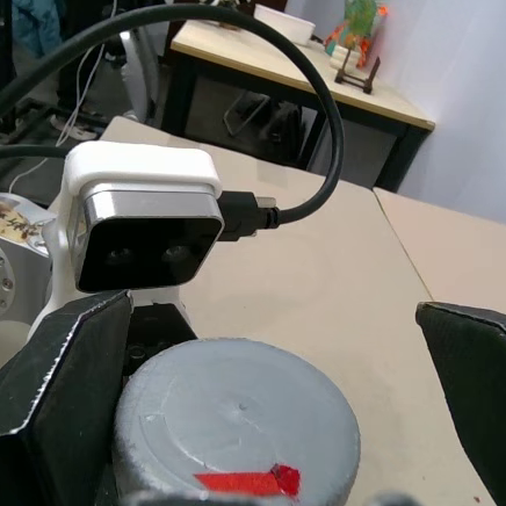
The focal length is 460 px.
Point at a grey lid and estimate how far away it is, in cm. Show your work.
Location: (229, 405)
Edge pixels: (119, 404), (359, 448)
Span in pixels = √((359 − 119)² + (448 − 404)²) = 244 px
True span ≈ 4.6 cm
Depth = focal length × true span ÷ span in pixels = 460 × 4.6 ÷ 244 = 8.7 cm
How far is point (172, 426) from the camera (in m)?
0.082
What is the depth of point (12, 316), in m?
0.226
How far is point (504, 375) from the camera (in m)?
0.072
